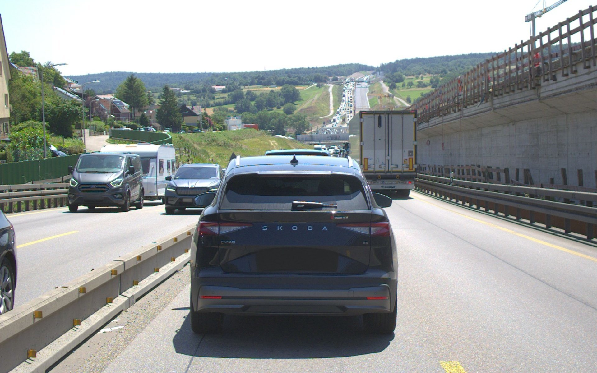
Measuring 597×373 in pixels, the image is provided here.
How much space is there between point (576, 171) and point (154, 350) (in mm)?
26645

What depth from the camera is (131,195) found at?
36.0 metres

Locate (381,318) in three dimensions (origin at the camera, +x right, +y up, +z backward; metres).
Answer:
(0.68, -1.08, -8.48)

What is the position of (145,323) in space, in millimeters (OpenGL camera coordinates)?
(-1467, -1352, -10327)

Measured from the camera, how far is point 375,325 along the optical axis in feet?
29.4

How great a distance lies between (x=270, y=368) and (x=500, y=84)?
4176 cm

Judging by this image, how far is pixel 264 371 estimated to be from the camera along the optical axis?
7880 mm

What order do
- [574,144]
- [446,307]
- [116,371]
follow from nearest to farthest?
[116,371] → [446,307] → [574,144]

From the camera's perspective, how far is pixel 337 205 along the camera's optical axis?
335 inches

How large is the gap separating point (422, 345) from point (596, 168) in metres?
28.6

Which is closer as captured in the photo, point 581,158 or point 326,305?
point 326,305

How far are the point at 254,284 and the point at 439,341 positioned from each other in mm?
1968

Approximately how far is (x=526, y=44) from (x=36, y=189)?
19.2 m

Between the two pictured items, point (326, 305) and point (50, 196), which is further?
point (50, 196)

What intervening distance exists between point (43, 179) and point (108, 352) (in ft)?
113

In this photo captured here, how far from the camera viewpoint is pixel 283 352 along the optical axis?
8779 millimetres

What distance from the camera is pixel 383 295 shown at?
332 inches

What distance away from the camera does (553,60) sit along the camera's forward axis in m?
36.7

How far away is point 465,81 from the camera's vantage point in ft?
198

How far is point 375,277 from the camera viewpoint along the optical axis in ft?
27.8

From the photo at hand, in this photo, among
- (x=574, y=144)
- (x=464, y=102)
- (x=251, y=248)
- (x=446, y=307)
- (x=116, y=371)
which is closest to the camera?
(x=116, y=371)

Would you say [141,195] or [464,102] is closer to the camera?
[141,195]

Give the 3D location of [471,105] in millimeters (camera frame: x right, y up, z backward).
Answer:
(9323, 4087, -56615)
